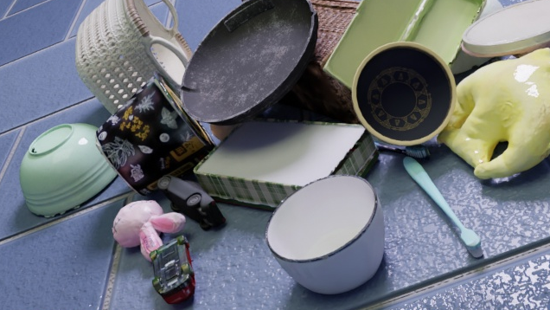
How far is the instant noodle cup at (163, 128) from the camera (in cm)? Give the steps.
Edge pixels: (128, 102), (188, 176)
True span ≈ 12.2 cm
Span in pixels = sqrt((188 - 128)^2 + (176 - 102)^2) = 95 px
Focal length ≈ 790 px
Depth = focal length * true span / span in pixels = 790 * 12.2 / 95 = 101.5 cm
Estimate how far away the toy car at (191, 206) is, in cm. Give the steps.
Edge pixels: (164, 176), (217, 227)
True span ≈ 8.7 cm
Span in pixels = sqrt((217 - 164)^2 + (227 - 176)^2) = 74 px
Depth = focal length * true span / span in pixels = 790 * 8.7 / 74 = 92.9 cm
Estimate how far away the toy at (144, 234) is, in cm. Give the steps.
Edge pixels: (125, 205), (178, 232)
True span ≈ 6.9 cm
Span in pixels = sqrt((178 - 125)^2 + (232 - 205)^2) = 59 px
Depth = focal length * true span / span in pixels = 790 * 6.9 / 59 = 92.4 cm
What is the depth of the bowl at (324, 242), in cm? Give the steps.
Edge pixels: (327, 176), (326, 295)
True span ≈ 11.3 cm
Span in pixels = sqrt((327 - 326)^2 + (295 - 176)^2) = 119 px
Depth = focal length * true span / span in pixels = 790 * 11.3 / 119 = 75.0 cm
